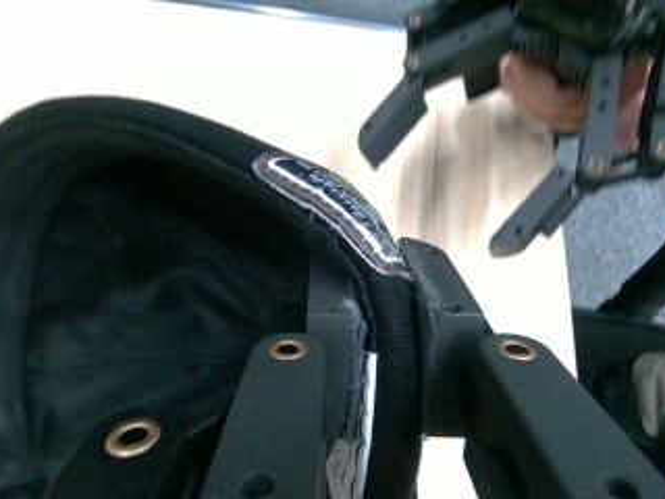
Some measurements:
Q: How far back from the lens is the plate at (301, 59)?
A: There isn't a plate in this view.
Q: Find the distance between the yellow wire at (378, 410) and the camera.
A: I don't see a yellow wire.
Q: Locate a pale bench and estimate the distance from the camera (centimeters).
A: (154, 53), 31.4 centimetres
